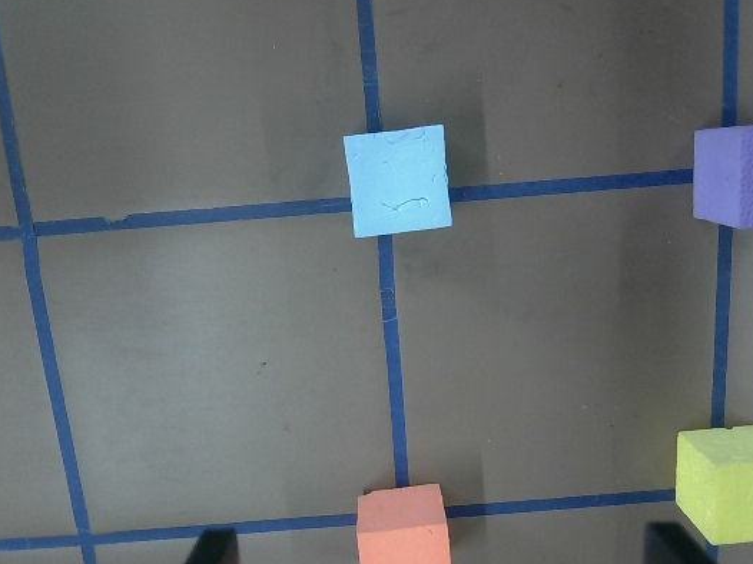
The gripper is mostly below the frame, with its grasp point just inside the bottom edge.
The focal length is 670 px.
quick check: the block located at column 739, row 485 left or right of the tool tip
That's right.

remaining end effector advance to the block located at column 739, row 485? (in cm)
27.4 centimetres or so.

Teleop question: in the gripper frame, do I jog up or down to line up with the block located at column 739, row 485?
The gripper should go down.

